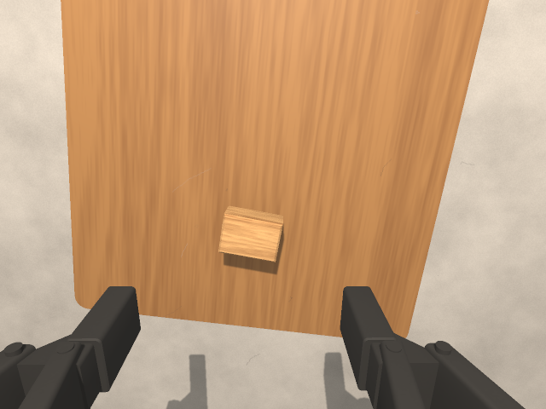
nearest to gripper (the spot at (x=125, y=397) | the block at pixel (x=251, y=233)) ... block at pixel (x=251, y=233)
fingertip approach offset of the spot at (x=503, y=67) (inches) ... 4.9
measured fingertip distance to the spot at (x=517, y=341) (inches) ... 10.5
the spot at (x=503, y=67) alignment move from the gripper axis (inches; count right and up as positive) ... [6.7, 3.9]
